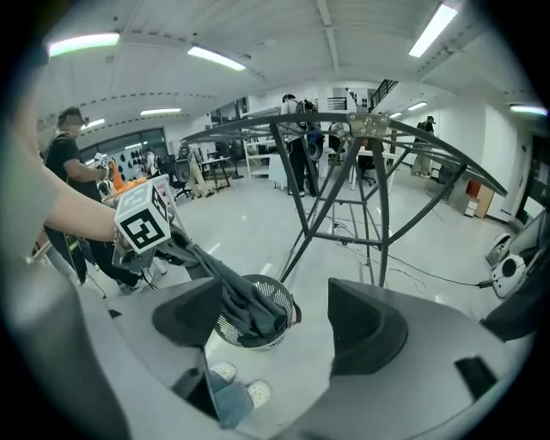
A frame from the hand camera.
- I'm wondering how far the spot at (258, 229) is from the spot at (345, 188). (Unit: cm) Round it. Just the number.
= 203
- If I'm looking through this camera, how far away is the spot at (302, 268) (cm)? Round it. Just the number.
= 97
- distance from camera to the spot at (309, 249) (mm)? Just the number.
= 1146
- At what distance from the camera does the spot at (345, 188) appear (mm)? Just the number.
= 2455
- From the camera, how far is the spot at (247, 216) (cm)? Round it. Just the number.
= 179
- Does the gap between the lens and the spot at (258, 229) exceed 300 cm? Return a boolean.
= False
